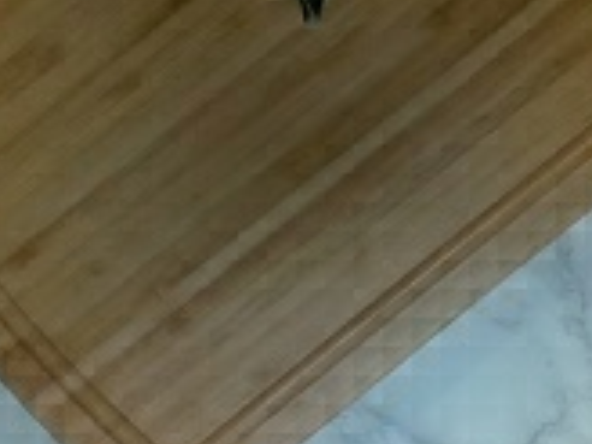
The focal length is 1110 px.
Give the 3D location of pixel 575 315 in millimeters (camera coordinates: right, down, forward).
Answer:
(108, 36, 435)

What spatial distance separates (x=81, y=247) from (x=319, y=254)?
0.09 meters

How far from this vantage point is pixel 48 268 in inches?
17.18

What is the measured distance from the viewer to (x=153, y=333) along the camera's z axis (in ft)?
1.41

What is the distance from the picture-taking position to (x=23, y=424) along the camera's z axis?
44.7 centimetres

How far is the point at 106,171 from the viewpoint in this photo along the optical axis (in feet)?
1.44

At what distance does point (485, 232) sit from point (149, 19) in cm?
15.6

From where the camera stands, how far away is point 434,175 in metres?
0.43

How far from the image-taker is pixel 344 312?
0.43 metres

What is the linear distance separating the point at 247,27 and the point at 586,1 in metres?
0.13

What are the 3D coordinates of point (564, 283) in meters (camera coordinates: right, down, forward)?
(0.105, 0.024, 0.437)

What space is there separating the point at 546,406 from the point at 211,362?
131mm

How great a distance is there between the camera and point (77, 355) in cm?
43.2

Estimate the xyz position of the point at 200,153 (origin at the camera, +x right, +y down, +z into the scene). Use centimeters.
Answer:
(-3.8, -2.7, 43.6)

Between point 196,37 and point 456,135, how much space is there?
0.358 ft

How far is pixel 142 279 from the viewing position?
1.421ft

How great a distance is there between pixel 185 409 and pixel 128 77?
133mm

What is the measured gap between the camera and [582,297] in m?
0.44
